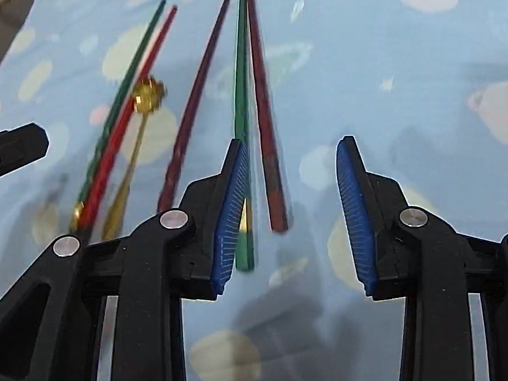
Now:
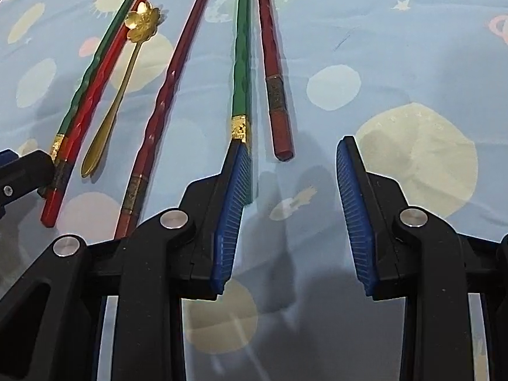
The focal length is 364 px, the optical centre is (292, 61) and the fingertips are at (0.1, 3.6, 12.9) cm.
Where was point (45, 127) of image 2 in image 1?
[63, 193]
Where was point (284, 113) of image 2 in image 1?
[279, 190]
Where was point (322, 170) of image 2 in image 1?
[313, 244]
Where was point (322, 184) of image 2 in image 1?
[314, 254]
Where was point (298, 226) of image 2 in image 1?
[295, 289]
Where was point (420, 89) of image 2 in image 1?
[401, 169]
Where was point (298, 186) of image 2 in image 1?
[293, 256]
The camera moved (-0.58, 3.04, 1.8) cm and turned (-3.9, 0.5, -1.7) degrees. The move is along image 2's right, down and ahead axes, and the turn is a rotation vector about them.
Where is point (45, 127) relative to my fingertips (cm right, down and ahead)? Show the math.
Match in image 1: (63, 193)
Lens distortion: too large to triangulate
Depth by eye ≈ 19.6 cm
Right of the camera ≈ -16.2 cm
Down from the camera ≈ 4.3 cm
From the fingertips = (right, down, depth) - fingertips = (-16.2, 4.3, 19.6) - (0.1, 3.6, 12.9) = (-16.3, 0.7, 6.7) cm
Between the fingers? no
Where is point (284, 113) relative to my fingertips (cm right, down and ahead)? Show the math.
Match in image 1: (279, 190)
Lens distortion: too large to triangulate
Depth by eye ≈ 15.8 cm
Right of the camera = (x - centre x) × depth / focal length = (284 - 292) × 15.8 / 364 = -0.3 cm
Down from the camera = (y - centre y) × depth / focal length = (113 - 61) × 15.8 / 364 = 2.3 cm
From the fingertips = (right, down, depth) - fingertips = (-0.3, 2.3, 15.8) - (0.1, 3.6, 12.9) = (-0.4, -1.3, 2.9) cm
Between the fingers? no
